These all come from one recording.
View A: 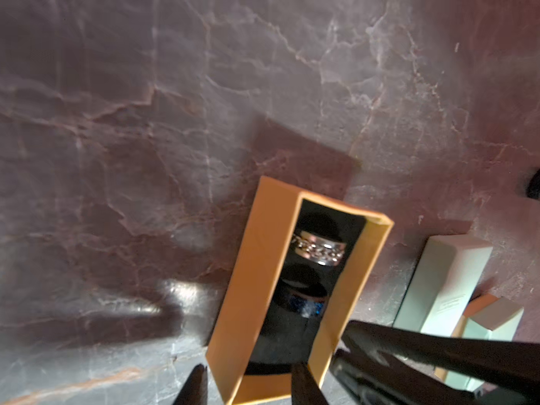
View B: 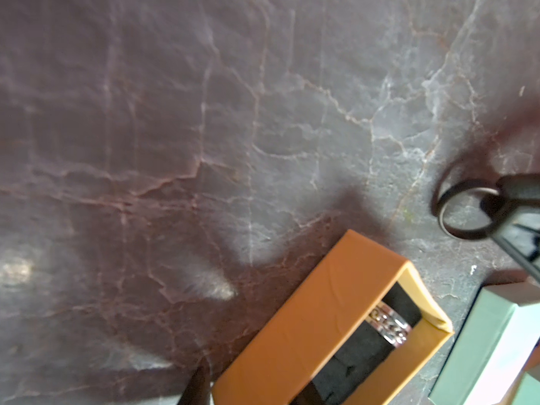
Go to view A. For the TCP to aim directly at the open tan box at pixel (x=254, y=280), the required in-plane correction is 0.1 in to the right and 1.2 in up.
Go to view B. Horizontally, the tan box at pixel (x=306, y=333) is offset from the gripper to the right.
